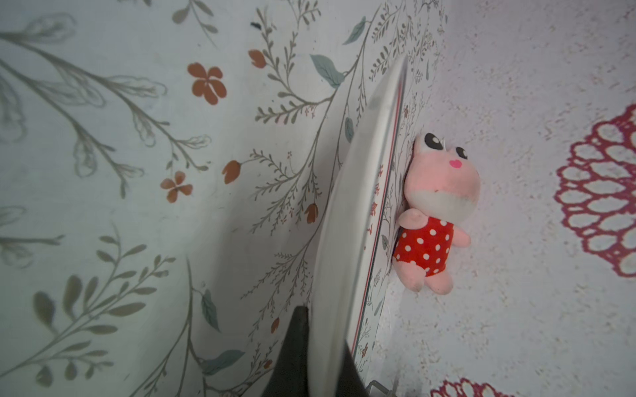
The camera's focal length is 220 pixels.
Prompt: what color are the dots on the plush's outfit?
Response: white

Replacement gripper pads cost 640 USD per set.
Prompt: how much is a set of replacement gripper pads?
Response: A set costs 640 USD.

Prompt: Give the depth of the toy at (430, 220) relative to the camera. I need it in inches. Just the number.
Response: 12

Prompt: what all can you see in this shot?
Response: A plush toy, a thin white plate-like item seen edge-on near the dark gripper, and patterned fabric or surfaces behind them.

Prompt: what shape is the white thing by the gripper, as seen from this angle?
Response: It looks like a long, thin, slightly curved sliver that tapers at the top.

Prompt: How far back from the lens is point (552, 345) (inches)? Just the number.
Response: 11

Prompt: Length of the straight line joining the toy at (430, 220) and point (99, 276) (inches)? Just the number.
Response: 13

